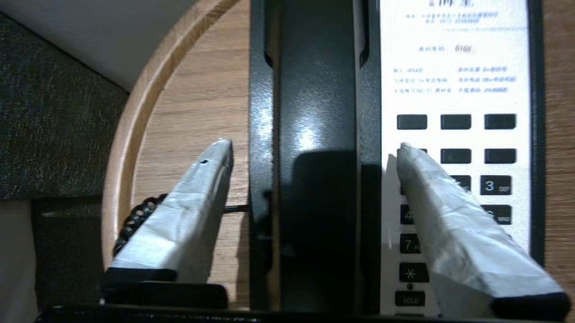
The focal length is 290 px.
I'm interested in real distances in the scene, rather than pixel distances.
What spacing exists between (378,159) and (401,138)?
1.5cm

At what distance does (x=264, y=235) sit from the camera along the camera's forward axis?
14.1 centimetres

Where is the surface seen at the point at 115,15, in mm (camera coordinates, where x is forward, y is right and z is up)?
(456, -273, 240)

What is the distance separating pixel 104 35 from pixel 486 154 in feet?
1.974

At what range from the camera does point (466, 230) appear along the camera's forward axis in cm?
6.5

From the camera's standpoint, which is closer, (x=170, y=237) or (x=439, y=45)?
(x=170, y=237)

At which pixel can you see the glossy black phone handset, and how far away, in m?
(315, 89), 0.112 m

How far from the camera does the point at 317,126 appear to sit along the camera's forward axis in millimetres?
110

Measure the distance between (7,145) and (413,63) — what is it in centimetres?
50.8

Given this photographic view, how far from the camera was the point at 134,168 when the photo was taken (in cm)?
20.0

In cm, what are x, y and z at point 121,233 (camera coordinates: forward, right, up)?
(17.5, -10.0, -4.0)

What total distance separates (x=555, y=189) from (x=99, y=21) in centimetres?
61.1

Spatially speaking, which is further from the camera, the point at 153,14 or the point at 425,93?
the point at 153,14

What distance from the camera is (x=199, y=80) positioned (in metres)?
0.207

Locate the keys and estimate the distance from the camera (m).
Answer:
(456,154), 0.145 m

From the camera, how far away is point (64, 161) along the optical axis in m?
0.486

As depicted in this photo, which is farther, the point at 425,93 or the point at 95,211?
the point at 95,211

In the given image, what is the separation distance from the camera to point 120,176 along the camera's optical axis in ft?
0.640

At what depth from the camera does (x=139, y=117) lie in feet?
0.659
